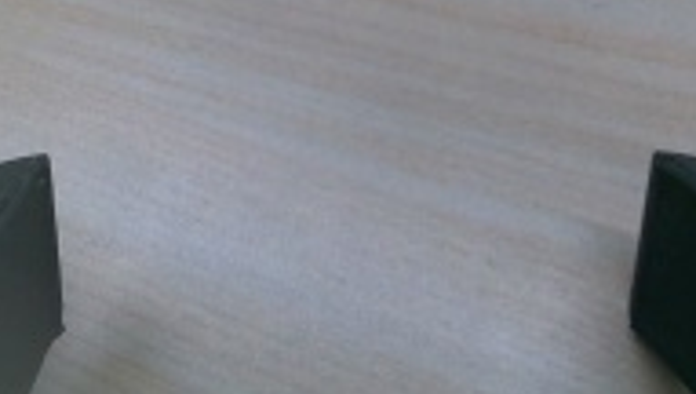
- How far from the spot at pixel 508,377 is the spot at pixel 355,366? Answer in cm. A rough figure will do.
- 2 centimetres
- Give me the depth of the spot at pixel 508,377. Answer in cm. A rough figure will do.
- 11 centimetres
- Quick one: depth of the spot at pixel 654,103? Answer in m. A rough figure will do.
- 0.12 metres
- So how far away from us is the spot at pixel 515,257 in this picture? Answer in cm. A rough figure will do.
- 11 centimetres
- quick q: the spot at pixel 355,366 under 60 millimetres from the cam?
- no
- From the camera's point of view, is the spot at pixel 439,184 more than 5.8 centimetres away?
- yes
